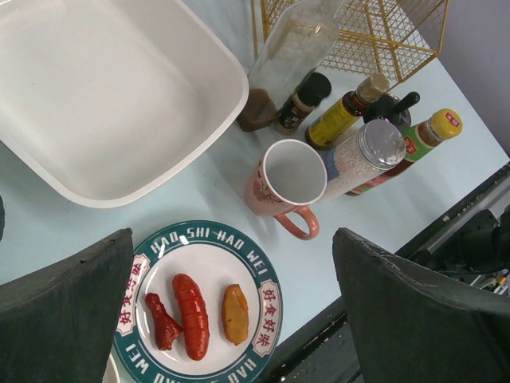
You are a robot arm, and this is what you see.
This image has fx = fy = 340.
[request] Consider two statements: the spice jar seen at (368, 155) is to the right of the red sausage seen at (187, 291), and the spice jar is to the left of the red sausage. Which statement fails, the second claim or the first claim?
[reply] The second claim.
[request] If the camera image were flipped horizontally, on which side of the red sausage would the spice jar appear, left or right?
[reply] Left.
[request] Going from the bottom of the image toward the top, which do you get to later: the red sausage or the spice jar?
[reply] The spice jar.
